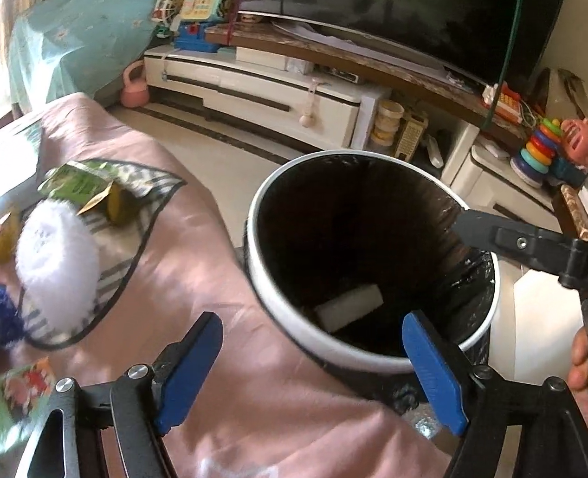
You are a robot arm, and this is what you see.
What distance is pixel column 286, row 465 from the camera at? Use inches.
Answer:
4.7
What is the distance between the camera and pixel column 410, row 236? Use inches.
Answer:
11.4
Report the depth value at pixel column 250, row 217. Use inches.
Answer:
7.6
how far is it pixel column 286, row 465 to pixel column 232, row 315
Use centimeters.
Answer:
9.4
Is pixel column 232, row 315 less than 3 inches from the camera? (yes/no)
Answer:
No
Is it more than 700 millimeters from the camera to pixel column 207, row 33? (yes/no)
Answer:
Yes
